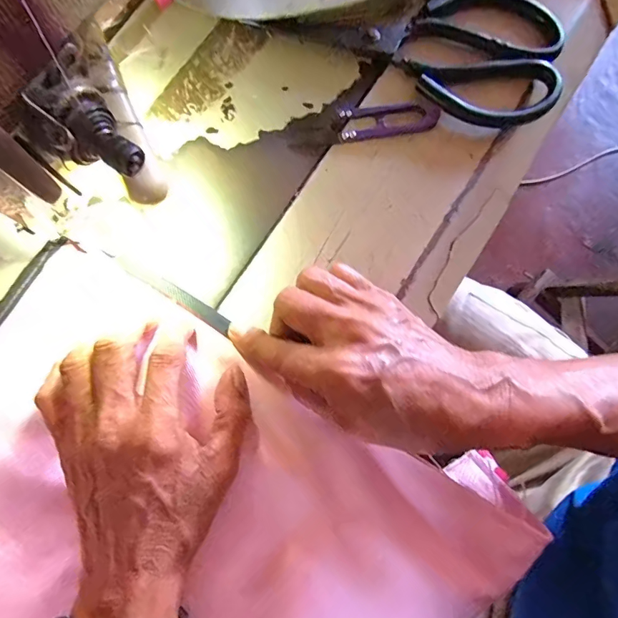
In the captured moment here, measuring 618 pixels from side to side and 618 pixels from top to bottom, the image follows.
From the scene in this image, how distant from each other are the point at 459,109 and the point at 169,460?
0.281 metres

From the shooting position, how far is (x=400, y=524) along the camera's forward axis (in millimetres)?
260

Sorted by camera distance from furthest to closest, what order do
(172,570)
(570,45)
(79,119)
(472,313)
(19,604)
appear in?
(472,313)
(570,45)
(19,604)
(172,570)
(79,119)

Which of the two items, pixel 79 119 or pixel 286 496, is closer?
pixel 79 119

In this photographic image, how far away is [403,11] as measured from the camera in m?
0.303

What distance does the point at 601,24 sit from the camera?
333 mm

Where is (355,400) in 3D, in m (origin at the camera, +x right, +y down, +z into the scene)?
(0.022, 0.044, 0.208)

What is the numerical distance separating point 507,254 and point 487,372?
3.102 feet

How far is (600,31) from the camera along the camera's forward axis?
0.335 m

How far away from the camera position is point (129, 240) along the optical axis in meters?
0.282

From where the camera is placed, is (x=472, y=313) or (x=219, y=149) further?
(x=472, y=313)

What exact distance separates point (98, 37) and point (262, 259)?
0.473ft

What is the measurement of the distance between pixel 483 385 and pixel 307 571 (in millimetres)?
146

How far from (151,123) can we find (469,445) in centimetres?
28.7

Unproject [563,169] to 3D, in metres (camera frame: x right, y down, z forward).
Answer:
(0.663, -0.365, 1.132)

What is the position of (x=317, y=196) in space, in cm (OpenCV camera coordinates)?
(0.6, -7.5, 29.1)

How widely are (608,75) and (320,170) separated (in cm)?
130.3

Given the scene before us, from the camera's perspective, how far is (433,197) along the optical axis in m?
0.293

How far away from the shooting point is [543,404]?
0.725ft

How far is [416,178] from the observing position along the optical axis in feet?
0.969

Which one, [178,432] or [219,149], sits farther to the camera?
[219,149]

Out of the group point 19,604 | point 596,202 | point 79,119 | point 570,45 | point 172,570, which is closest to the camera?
point 79,119

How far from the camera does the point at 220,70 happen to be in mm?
310
